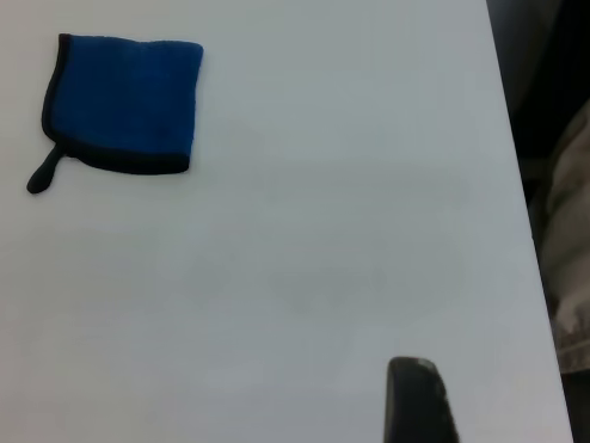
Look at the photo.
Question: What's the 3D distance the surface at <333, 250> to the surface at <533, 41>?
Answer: Approx. 68.2 cm

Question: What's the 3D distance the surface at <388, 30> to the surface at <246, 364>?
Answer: Approx. 31.6 cm

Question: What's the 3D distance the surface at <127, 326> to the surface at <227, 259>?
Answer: Approx. 8.2 cm

